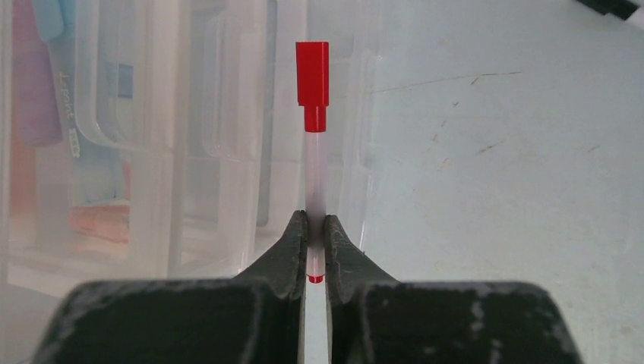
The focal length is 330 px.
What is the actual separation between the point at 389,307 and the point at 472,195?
21.9cm

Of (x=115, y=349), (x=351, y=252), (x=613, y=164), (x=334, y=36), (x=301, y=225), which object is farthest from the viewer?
(x=334, y=36)

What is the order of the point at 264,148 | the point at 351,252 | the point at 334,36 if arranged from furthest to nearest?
1. the point at 264,148
2. the point at 334,36
3. the point at 351,252

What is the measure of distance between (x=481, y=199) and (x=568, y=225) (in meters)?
0.053

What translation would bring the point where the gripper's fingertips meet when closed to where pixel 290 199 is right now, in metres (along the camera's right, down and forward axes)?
(-0.027, -0.004, 0.129)

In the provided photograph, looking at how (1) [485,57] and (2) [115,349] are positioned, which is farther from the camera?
(1) [485,57]

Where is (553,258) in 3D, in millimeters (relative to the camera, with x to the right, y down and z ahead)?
(150, 49, 210)

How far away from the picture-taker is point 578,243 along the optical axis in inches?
8.08

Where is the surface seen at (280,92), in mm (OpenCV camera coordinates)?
(-37, -78, 280)

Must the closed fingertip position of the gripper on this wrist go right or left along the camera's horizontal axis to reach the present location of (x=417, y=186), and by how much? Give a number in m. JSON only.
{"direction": "right", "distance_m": 0.071}

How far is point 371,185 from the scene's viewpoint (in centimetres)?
25.3

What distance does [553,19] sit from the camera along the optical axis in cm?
20.7

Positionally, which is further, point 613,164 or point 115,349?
point 613,164

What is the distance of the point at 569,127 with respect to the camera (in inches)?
8.08

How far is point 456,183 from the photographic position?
9.09 inches

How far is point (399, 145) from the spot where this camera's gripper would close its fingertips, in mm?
121

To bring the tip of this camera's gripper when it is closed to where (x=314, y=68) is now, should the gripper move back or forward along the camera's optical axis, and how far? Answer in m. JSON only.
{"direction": "back", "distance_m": 0.030}

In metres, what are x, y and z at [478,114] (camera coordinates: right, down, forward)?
(0.107, -0.047, 0.225)

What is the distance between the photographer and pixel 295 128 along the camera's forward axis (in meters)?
0.275

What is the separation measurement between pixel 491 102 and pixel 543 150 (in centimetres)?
4.5

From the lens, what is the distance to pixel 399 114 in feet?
0.802

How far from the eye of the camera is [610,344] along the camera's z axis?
0.201 metres

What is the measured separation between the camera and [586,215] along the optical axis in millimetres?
203

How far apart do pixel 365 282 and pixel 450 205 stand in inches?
6.94

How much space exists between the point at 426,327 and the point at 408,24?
253mm

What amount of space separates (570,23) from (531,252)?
0.487 feet
